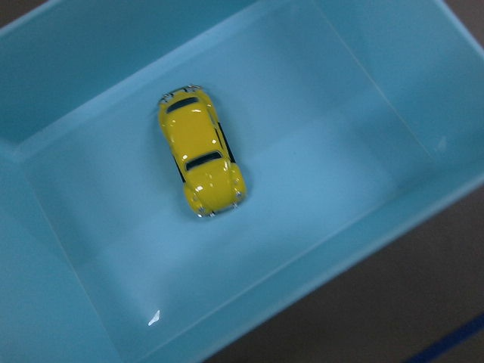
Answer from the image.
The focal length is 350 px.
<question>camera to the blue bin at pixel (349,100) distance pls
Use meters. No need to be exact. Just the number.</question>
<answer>0.31</answer>
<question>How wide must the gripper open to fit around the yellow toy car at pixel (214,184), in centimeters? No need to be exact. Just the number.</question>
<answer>4</answer>
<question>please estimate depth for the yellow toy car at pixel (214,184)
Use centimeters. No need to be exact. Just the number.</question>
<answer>27</answer>
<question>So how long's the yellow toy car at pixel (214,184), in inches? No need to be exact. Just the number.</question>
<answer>4</answer>
